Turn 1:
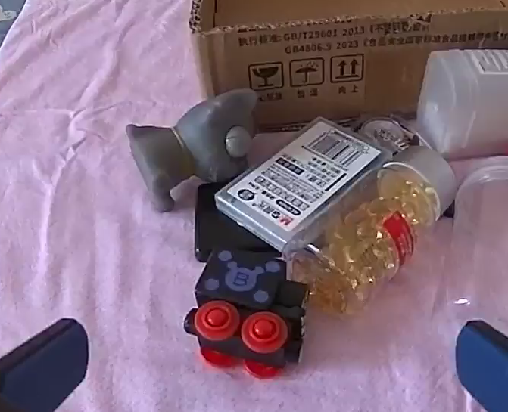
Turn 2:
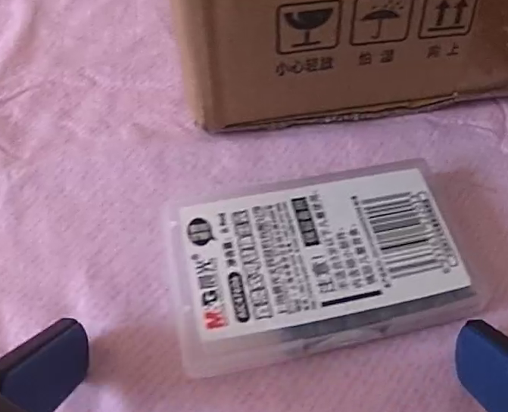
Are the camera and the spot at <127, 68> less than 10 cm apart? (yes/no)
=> no
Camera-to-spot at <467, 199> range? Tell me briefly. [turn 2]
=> Maybe 18.2 cm.
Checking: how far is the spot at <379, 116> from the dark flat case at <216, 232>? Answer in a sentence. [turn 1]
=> The distance is about 13.5 cm.
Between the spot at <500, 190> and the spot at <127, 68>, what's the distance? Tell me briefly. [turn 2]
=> Best guess: 15.2 cm.
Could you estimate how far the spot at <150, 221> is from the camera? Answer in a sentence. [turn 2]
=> That's 18.0 cm.
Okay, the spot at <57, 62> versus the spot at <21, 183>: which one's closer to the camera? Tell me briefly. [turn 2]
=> Should be the spot at <21, 183>.
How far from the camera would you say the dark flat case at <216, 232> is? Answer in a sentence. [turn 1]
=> I'd estimate 29.7 cm.
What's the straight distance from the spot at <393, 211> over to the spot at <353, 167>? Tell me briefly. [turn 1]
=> Roughly 5.2 cm.
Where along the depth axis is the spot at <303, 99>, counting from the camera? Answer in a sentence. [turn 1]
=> The spot at <303, 99> sits about 34.2 cm away.
